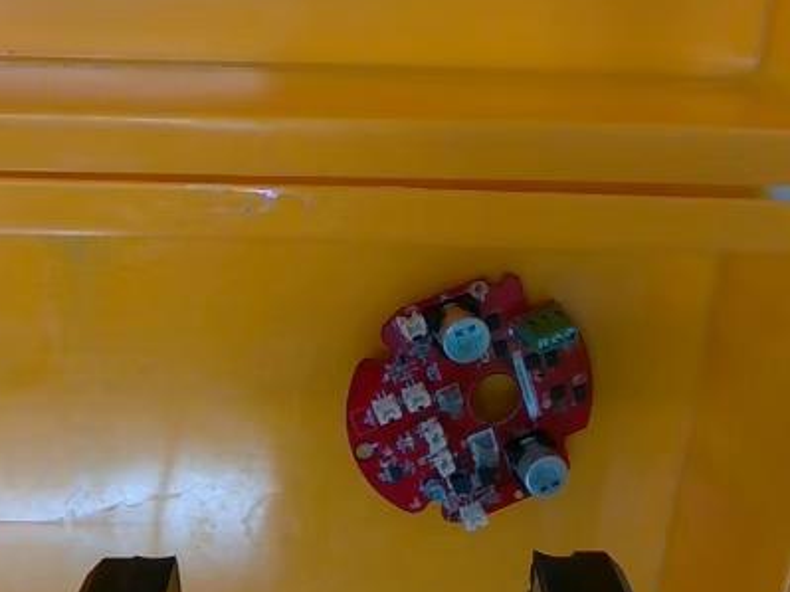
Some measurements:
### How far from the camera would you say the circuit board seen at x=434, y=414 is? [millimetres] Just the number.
271

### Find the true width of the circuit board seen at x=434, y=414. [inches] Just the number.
3.6

